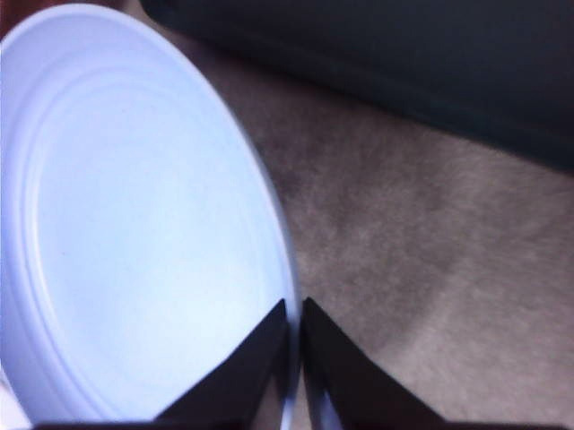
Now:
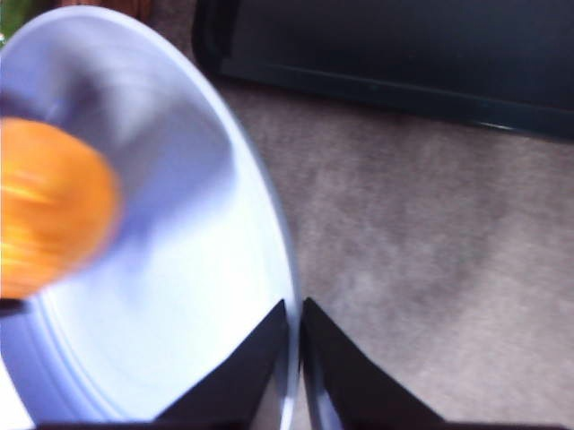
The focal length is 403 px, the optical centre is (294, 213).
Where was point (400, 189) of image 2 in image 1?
[345, 174]
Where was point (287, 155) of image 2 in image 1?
hidden
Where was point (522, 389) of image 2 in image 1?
[434, 368]
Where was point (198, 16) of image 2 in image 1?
out of view
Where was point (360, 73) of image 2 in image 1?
[319, 53]
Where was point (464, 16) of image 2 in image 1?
[425, 17]
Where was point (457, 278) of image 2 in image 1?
[389, 263]
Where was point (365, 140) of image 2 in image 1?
[317, 121]
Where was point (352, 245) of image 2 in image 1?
[291, 224]
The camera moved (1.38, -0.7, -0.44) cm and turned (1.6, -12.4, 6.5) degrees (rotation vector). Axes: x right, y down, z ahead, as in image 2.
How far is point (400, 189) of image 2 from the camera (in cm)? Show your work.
In image 1: (345, 174)
Lens distortion: small
Without the rotation = (345, 174) rotated by (-1.6, 12.4, -6.5) degrees = (433, 173)
Disparity in x = 433 − 400 = 33 px
Pixels from centre = 433 − 294 = 139 px
Depth = (focal length × move right − pixels from centre × move ahead) / disparity = (403 × 1.38 − 139 × (-0.44)) / 33 = (556.14 − (-61.16)) / 33 = 617.3 / 33 = 18.7 cm
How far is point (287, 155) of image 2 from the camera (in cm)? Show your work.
In image 1: hidden, so can't triangulate
Depth ≈ 22.1 cm
